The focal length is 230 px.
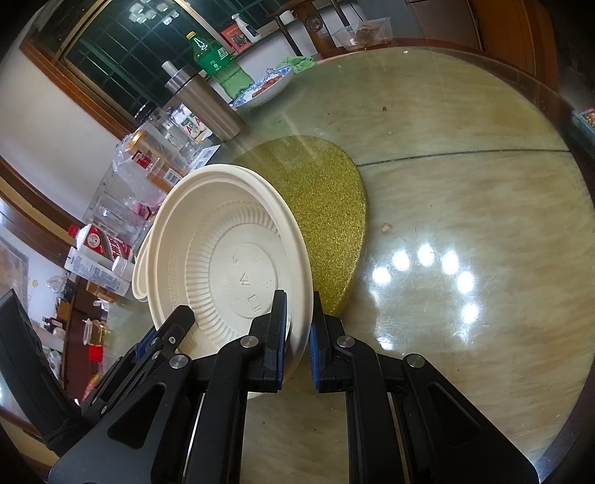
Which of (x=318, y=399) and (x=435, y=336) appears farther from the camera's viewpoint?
(x=318, y=399)

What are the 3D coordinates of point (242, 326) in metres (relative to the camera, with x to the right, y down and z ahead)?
(-0.040, 0.063, 0.163)

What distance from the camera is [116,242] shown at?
422mm

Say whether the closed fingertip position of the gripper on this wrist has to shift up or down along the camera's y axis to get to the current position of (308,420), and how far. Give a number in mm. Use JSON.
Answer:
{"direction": "down", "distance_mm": 101}

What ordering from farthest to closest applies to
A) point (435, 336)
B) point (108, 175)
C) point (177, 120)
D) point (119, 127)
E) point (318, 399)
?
1. point (108, 175)
2. point (119, 127)
3. point (177, 120)
4. point (318, 399)
5. point (435, 336)

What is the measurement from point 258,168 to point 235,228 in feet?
0.527

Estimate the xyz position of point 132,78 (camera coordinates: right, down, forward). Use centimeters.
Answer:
(-113.3, -115.0, 97.0)

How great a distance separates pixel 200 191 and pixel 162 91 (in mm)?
1655

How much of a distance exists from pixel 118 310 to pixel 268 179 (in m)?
0.515

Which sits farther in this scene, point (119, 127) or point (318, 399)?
point (119, 127)

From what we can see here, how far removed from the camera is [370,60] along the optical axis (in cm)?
36.1

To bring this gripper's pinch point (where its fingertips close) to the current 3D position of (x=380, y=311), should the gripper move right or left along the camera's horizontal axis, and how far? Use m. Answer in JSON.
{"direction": "right", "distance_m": 0.062}

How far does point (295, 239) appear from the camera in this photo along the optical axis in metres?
0.098

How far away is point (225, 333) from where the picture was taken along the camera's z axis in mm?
165

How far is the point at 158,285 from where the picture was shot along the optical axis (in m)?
0.160

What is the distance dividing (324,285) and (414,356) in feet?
0.344

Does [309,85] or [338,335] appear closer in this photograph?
[338,335]

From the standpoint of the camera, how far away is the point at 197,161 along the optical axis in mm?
483

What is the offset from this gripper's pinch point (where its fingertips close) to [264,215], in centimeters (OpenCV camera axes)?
(-2.2, -5.5, 2.3)

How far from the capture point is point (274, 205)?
10.2 centimetres

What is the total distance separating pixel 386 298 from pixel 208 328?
14.1 centimetres

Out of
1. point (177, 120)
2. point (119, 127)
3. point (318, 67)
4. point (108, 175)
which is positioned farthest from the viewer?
point (108, 175)

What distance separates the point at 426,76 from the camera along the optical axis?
9.80 inches

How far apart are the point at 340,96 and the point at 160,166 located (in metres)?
0.364

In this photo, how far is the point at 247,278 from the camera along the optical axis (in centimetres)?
16.6

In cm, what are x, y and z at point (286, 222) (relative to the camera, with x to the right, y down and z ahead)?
(-0.3, -0.9, 10.0)

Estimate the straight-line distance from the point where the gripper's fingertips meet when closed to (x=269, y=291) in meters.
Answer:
0.033
